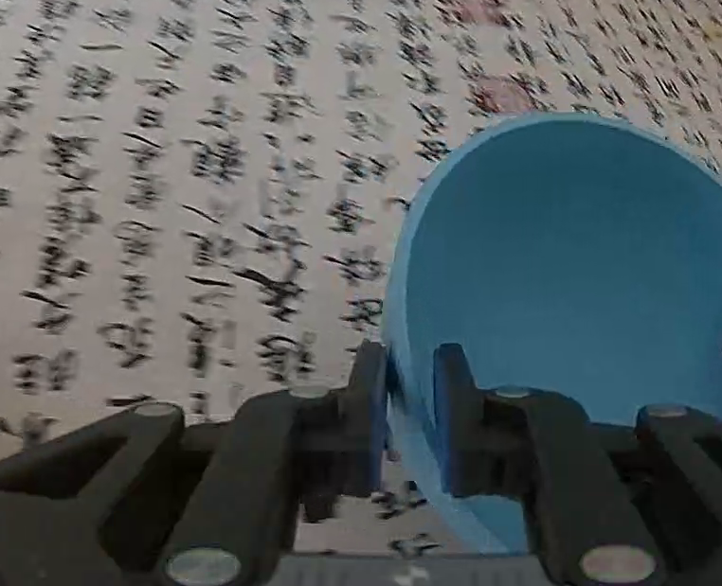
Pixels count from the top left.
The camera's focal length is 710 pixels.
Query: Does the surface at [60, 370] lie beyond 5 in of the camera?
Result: Yes
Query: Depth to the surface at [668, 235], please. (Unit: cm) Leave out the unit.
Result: 21.2
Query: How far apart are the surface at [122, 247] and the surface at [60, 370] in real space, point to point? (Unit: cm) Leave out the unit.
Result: 5.9
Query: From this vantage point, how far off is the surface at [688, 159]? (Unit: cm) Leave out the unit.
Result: 20.1
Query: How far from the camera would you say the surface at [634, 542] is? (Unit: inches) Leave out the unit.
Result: 2.6
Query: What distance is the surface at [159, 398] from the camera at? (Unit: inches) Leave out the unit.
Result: 9.4
